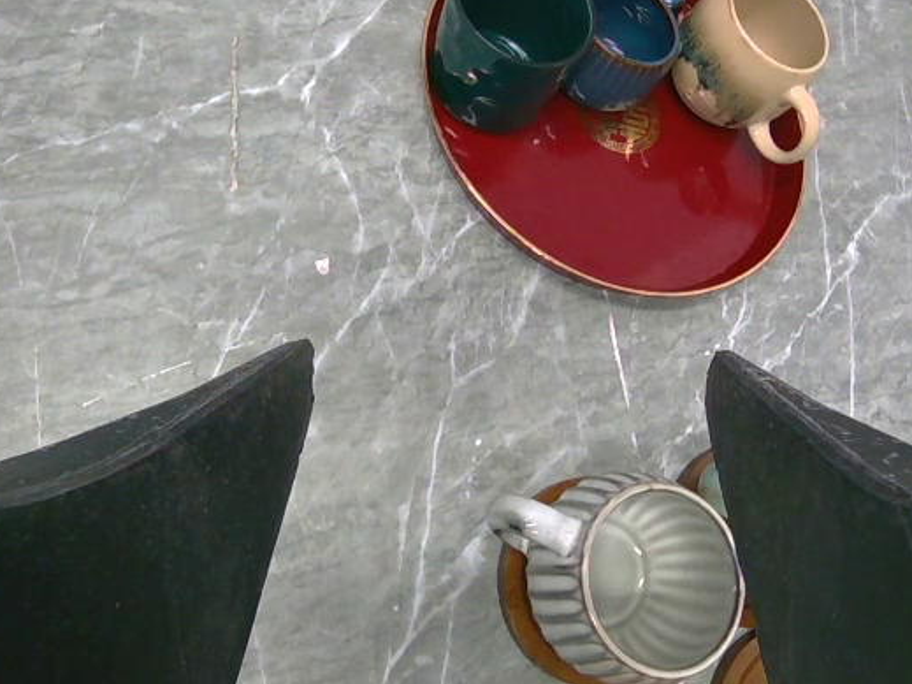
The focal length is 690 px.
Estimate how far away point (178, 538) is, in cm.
9.5
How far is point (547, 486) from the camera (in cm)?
40.1
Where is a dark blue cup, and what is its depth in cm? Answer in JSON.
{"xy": [633, 34], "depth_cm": 49.6}
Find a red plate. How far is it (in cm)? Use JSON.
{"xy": [649, 201], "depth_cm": 49.0}
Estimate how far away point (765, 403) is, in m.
0.110
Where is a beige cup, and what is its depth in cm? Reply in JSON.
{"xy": [777, 25], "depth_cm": 50.5}
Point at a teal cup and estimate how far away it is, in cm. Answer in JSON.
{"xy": [515, 20], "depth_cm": 45.4}
